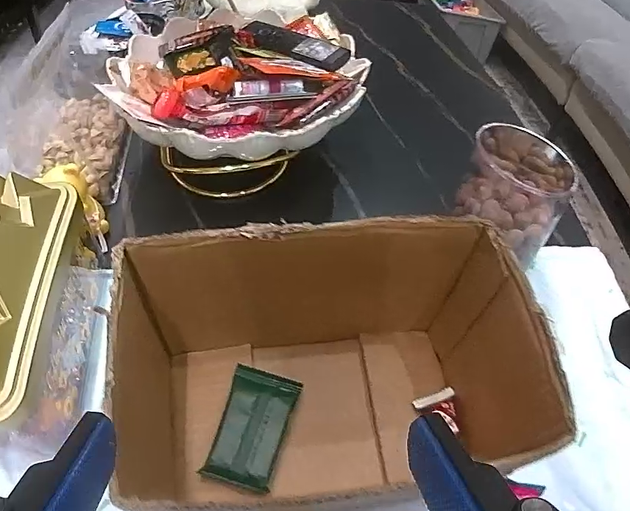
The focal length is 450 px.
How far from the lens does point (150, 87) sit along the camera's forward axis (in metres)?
0.415

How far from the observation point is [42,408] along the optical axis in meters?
0.263

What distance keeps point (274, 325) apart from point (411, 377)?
0.403 ft

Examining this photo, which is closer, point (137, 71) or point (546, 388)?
point (546, 388)

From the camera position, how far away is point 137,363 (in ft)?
0.809

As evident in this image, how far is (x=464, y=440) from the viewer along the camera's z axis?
0.321 m

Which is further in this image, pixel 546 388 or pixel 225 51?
pixel 225 51

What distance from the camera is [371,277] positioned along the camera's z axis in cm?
30.7

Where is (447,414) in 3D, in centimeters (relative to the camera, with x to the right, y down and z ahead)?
(10.5, 12.0, 32.5)

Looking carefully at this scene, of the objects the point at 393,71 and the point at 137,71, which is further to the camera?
the point at 393,71

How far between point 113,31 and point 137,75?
0.243 metres

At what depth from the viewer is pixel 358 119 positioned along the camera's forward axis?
592mm

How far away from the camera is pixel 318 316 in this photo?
1.114 feet

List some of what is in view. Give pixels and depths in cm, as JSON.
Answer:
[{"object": "cardboard box", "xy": [510, 314], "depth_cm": 26.6}, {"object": "green packet", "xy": [251, 419], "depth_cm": 31.3}]

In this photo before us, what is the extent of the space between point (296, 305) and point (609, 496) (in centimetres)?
34.2

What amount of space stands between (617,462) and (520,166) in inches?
11.70

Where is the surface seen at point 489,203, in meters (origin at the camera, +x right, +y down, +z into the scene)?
(0.146, -0.045, 0.358)

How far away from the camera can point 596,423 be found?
35.3 cm
